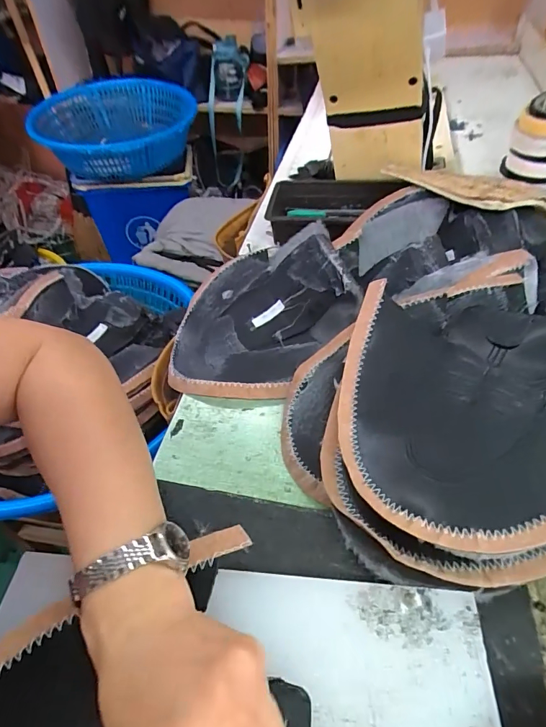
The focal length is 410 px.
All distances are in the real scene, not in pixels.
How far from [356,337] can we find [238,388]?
0.131m

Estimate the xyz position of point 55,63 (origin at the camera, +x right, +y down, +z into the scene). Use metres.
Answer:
(-0.913, -1.262, 1.708)

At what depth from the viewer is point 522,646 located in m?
0.261

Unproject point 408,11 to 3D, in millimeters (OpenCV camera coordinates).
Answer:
(176, -455, 526)

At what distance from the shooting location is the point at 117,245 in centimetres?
161.8

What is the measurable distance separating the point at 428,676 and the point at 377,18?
672mm

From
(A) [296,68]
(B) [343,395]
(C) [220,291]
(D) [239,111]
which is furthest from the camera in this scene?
(D) [239,111]

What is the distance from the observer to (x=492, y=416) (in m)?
0.323

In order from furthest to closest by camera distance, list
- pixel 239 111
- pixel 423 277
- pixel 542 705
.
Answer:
pixel 239 111 → pixel 423 277 → pixel 542 705

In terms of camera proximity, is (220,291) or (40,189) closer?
(220,291)

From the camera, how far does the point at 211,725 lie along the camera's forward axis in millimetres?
157

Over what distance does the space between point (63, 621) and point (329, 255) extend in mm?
393

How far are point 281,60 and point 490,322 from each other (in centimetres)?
171.0

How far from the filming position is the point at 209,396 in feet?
1.402

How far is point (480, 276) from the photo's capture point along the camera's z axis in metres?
0.422

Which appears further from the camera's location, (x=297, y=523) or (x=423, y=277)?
(x=423, y=277)

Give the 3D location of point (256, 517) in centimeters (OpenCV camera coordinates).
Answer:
(-1.3, 11.9, 31.5)

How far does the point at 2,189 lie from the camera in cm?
220.1

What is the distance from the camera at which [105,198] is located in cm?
144.3

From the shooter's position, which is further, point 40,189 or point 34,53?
point 40,189

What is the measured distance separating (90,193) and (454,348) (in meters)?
1.486

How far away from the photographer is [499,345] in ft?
1.160

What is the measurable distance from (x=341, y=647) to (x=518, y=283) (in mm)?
367
